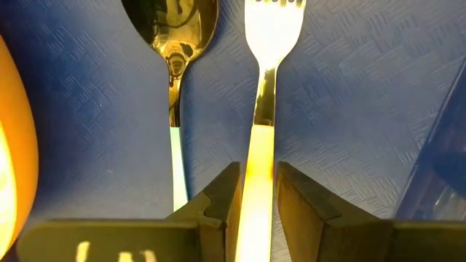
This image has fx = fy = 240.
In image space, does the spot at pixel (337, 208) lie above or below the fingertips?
below
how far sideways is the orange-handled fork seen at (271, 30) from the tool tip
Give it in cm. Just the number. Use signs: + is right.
+0.5
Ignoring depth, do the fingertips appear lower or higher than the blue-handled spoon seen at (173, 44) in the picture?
lower
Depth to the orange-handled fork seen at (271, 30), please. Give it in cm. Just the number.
9.9
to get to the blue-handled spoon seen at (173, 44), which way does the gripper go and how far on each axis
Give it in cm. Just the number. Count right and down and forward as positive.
[-3.7, -5.6, +1.4]
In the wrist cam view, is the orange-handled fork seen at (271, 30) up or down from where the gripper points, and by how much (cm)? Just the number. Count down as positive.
-6.1
